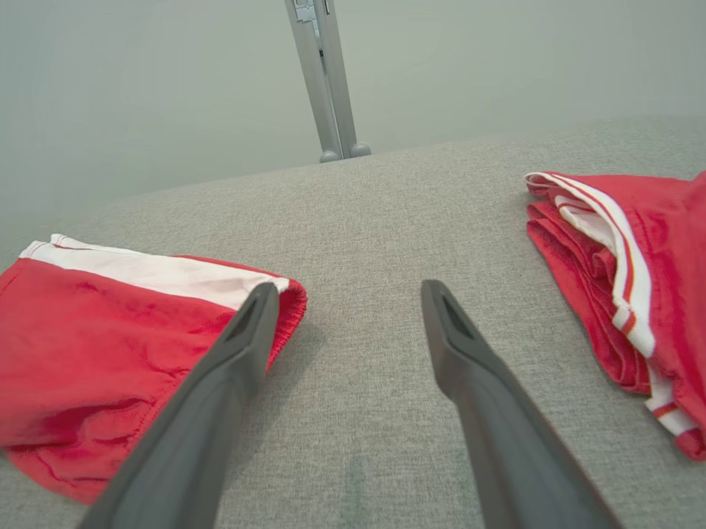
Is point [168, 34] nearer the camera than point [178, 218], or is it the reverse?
point [178, 218]
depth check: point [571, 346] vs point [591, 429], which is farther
point [571, 346]
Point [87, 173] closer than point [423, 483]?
No
